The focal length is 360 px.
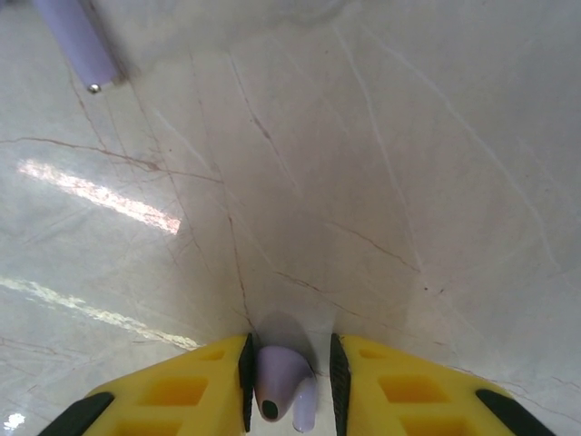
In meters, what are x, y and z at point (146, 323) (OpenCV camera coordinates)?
(-0.035, 0.026, 0.089)

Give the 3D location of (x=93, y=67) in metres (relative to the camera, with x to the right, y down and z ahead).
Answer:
(-0.033, -0.026, 0.060)

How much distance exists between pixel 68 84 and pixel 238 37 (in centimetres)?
3.3

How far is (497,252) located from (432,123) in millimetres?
34

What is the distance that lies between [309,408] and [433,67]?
8.7cm

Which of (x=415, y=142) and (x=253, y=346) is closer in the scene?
(x=415, y=142)

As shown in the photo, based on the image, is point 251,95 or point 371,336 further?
point 371,336

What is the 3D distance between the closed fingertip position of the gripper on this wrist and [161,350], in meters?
0.034

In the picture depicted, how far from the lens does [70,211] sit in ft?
0.251

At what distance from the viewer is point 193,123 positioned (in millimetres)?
68

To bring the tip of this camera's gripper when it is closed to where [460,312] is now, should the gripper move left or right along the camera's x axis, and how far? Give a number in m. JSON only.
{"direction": "right", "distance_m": 0.041}

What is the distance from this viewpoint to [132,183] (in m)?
0.073

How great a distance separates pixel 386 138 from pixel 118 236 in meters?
0.061

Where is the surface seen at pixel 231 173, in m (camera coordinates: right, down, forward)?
(-0.011, -0.009, 0.072)

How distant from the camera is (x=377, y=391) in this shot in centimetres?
6.3

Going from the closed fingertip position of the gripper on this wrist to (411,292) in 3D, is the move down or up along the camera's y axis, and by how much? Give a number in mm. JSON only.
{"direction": "up", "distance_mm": 18}

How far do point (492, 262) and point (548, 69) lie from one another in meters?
0.040

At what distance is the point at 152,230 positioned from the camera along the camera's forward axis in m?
0.078

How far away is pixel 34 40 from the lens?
6.2cm

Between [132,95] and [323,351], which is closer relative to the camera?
[132,95]

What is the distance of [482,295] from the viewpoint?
84 mm

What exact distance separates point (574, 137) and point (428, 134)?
0.091 ft

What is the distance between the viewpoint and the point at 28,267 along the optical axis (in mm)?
83

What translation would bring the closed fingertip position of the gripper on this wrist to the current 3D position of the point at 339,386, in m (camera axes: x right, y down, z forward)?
(0.011, 0.003, -0.012)

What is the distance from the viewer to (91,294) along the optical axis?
0.086m
